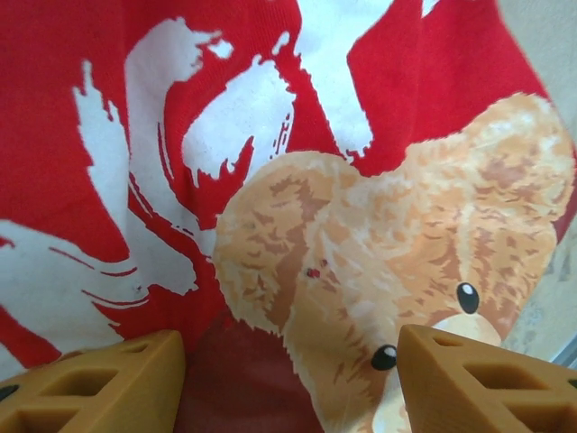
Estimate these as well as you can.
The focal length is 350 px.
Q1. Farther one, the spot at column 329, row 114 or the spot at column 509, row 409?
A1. The spot at column 329, row 114 is farther.

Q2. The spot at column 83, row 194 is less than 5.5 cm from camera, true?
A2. no

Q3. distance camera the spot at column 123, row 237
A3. Estimated at 8.1 cm.

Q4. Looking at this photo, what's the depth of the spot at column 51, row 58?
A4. I'd estimate 6.9 cm.

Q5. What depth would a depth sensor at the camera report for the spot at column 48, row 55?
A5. I'd say 6.9 cm.

